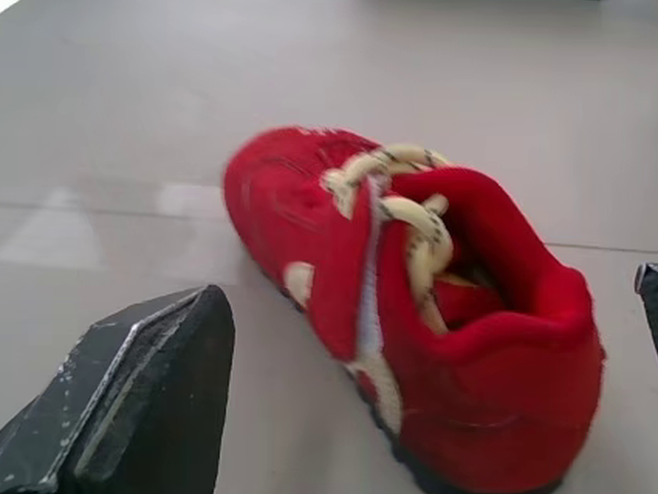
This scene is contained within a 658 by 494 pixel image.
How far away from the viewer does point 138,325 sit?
7.7cm

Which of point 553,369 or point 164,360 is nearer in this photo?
point 164,360

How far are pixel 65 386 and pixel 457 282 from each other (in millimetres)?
108

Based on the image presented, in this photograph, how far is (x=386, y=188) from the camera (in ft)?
0.513

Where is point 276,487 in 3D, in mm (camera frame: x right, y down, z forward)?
(-14, 64, 165)

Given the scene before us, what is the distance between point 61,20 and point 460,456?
0.460 metres

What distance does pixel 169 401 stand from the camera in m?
0.071

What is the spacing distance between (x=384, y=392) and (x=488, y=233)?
0.048 meters

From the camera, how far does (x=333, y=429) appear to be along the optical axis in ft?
0.586

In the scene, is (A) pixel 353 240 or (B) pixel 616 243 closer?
(A) pixel 353 240

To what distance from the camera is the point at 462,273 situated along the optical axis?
6.34 inches

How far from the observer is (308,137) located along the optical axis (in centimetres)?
22.6

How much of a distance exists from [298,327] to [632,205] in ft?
0.514

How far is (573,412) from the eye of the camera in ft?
0.460

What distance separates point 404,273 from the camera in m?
0.143

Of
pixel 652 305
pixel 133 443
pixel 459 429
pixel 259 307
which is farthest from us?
pixel 259 307

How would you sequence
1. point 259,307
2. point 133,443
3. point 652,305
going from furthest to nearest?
point 259,307 > point 652,305 > point 133,443

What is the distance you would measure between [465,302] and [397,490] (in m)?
0.055

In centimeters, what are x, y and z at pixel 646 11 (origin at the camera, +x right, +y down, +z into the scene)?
(23.6, -17.5, 43.9)

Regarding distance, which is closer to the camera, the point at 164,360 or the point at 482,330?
the point at 164,360

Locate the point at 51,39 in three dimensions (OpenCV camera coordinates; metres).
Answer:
(-0.192, -0.145, 0.445)

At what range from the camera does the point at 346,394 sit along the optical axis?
18.8 cm

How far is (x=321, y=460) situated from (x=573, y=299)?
82mm
